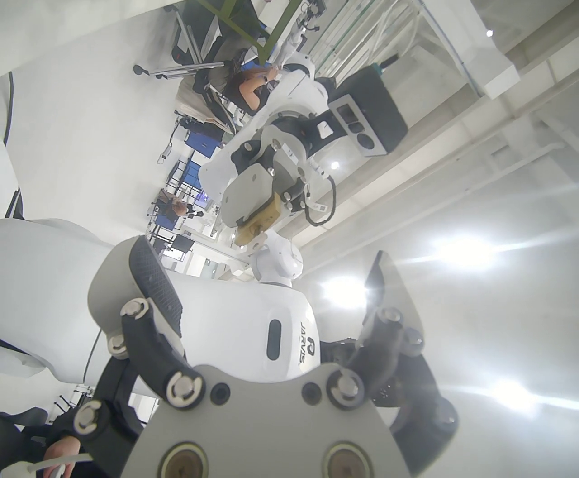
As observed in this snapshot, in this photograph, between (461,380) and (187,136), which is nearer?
(461,380)

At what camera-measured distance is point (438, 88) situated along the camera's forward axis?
4165 millimetres

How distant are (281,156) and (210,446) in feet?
0.686

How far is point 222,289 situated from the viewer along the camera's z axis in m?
0.424

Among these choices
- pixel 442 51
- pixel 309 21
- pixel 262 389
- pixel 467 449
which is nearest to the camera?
pixel 262 389

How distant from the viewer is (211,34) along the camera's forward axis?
4.852 ft

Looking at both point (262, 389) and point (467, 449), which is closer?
point (262, 389)

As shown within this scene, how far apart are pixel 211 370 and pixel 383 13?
6912 mm

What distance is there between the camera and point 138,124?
209.3 cm

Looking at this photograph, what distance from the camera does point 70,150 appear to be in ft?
4.240

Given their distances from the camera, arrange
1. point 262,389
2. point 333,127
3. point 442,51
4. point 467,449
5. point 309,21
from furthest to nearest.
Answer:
point 442,51 → point 467,449 → point 309,21 → point 333,127 → point 262,389

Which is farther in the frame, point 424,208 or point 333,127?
point 424,208

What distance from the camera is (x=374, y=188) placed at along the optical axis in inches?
196.91

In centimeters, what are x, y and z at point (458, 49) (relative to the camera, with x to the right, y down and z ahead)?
(294.0, -305.0, 307.3)

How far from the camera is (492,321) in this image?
9.432ft

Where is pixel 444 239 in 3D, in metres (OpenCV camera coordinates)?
(3.144, -0.028, 3.865)

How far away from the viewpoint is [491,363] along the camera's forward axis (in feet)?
8.919

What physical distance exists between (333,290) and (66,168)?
5.083m

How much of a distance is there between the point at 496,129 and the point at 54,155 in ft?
19.898

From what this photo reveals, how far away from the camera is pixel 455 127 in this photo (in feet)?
12.516

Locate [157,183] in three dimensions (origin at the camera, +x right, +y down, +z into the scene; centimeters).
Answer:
(-225.0, -112.5, 414.1)

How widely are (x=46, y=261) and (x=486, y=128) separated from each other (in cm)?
582.2

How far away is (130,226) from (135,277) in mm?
4513
